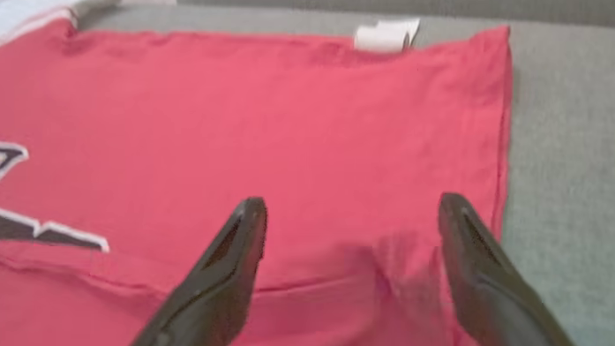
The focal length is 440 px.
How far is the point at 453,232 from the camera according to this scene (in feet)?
0.310

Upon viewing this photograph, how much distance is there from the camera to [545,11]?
0.318 meters

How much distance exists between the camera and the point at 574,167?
0.168 meters

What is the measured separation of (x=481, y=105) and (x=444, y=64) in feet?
0.102

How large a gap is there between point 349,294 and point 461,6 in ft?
0.944

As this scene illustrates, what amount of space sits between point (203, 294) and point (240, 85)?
0.537 ft

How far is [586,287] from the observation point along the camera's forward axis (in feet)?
0.461

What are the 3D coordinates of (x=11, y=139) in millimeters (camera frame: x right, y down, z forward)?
(-154, -17, 237)

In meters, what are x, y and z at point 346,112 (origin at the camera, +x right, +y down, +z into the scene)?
(0.018, -0.029, 0.205)

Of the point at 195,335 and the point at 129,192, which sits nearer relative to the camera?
the point at 195,335

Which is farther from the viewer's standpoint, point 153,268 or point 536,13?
point 536,13

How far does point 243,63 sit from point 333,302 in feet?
0.500

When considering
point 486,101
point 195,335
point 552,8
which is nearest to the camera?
point 195,335

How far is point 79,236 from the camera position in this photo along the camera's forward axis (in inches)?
7.52

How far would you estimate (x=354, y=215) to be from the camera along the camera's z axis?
172mm

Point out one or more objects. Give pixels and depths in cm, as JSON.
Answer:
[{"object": "small white tag", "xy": [386, 35], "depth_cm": 22.0}]

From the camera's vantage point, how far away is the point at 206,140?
0.211 meters

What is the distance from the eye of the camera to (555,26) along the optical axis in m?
0.235
